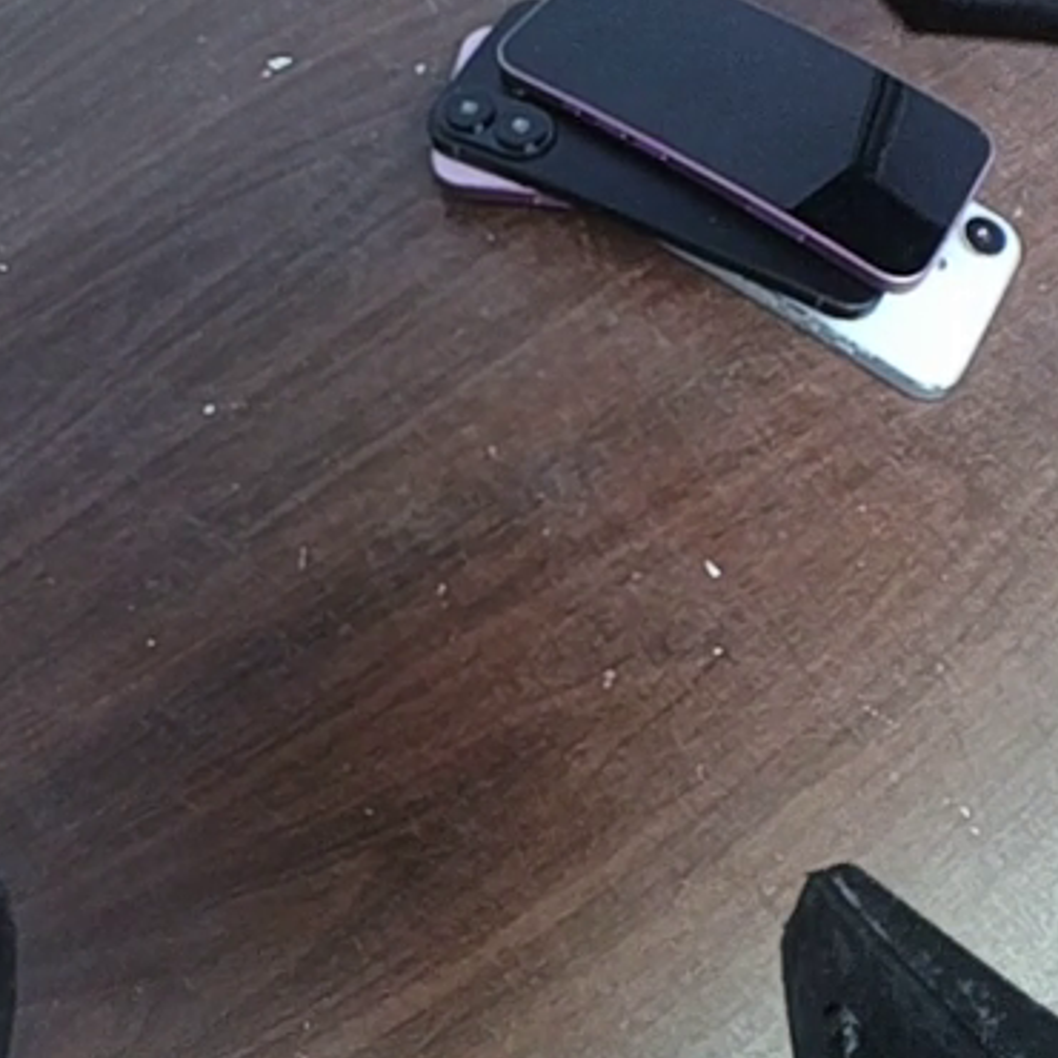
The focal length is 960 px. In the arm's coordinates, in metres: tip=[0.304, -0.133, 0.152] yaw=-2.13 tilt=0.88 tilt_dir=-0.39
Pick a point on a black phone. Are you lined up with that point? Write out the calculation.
Black phone: at (484, 121)
Going straight down, the gripper lands at: (514, 891)
Offset right in the picture: about 0.003 m
Offset up in the picture: about 0.213 m
Picture right, in the arm's axes = (cos(yaw), sin(yaw)) = (cos(-2.13), sin(-2.13)) = (-0.531, -0.848)
Picture up, in the arm's axes = (-sin(yaw), cos(yaw)) = (0.848, -0.531)
Move = offset right * picture right + offset up * picture up = 0.003 * (-0.531, -0.848) + 0.213 * (0.848, -0.531) = (0.179, -0.116) m
Goal = tip + move = (0.304, -0.133) + (0.179, -0.116) = (0.483, -0.249) m
Distance to move = sqrt(0.179^2 + (-0.116)^2) = 0.213 m
Lined up (within 0.02 m)? 0.213 >= 0.02, so no
